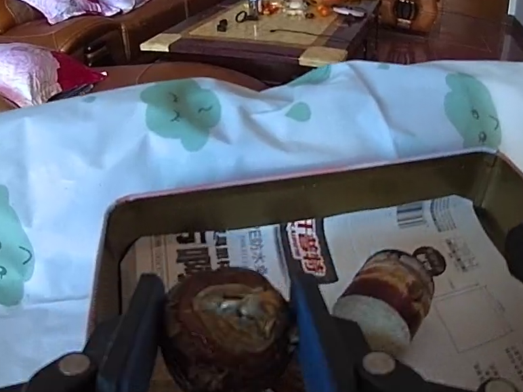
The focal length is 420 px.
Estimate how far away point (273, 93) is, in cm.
22.6
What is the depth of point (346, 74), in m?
0.230
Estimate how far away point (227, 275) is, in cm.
11.0
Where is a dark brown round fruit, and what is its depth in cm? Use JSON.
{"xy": [224, 321], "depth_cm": 9.8}
